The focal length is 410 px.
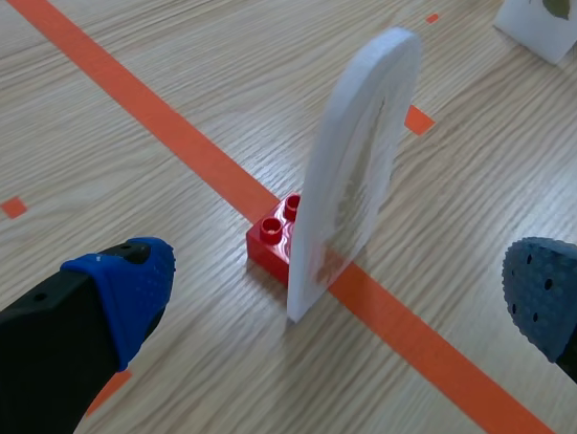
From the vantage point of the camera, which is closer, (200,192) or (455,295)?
(455,295)

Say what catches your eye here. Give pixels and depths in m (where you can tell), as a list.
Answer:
- small red brick [270, 238]: 0.172 m
- fern card [351, 168]

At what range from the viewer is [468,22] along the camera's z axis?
0.32m

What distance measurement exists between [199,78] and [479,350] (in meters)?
0.21

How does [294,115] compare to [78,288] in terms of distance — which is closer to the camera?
[78,288]

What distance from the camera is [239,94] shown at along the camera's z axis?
25.0 cm

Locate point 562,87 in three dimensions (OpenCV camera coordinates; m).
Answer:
(0.197, -0.093, 0.289)

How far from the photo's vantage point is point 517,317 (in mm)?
103

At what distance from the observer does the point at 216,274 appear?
0.599 feet

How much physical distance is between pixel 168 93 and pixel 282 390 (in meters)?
0.18

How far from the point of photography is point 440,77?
0.28 meters

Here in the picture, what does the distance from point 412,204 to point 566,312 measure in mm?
132

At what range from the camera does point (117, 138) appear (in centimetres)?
22.1

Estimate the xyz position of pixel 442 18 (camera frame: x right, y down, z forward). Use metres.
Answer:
(0.121, -0.155, 0.323)

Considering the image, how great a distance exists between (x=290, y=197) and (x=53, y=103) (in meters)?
0.15

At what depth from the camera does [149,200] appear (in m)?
0.20

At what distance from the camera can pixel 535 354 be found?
0.569 feet
